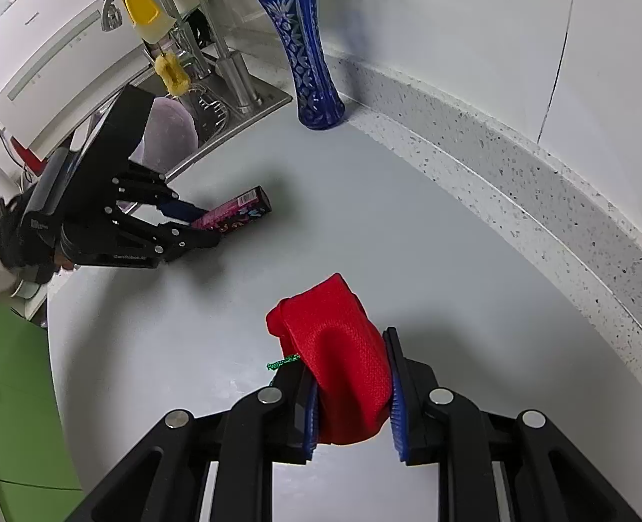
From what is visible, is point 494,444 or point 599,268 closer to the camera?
point 494,444

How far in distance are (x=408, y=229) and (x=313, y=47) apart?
0.670 ft

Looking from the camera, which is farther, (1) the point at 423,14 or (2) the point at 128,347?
(2) the point at 128,347

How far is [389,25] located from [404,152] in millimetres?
133

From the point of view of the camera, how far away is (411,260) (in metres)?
0.232

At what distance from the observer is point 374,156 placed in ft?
0.968

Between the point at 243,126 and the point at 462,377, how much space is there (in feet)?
1.267

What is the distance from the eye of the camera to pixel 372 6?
21.7 centimetres

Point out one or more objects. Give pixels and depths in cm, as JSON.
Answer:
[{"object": "red cloth", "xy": [340, 364], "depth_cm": 8.6}]

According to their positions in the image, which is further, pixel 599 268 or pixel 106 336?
pixel 106 336

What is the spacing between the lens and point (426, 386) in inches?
3.07

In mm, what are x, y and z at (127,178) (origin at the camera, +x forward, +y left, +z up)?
(231, 178, 74)

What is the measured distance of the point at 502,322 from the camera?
18.9 cm

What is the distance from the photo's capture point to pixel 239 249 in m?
0.277

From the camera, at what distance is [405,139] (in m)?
0.296

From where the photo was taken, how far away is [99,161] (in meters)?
0.152

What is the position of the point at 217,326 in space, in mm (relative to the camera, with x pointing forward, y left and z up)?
(245, 88, -54)

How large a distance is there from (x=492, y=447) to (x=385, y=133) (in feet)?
1.025
